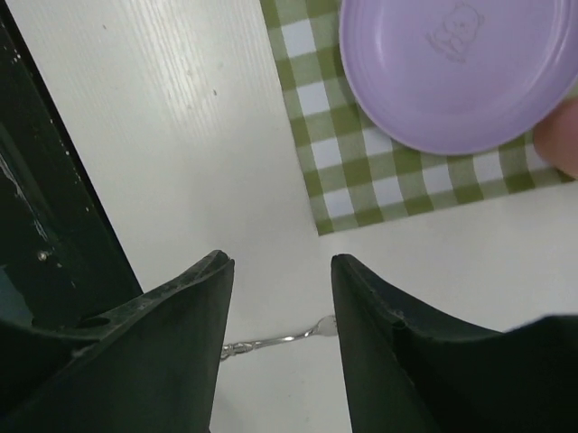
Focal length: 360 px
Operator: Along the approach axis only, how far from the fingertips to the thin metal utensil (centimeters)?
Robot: 7.8cm
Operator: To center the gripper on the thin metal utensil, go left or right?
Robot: Right
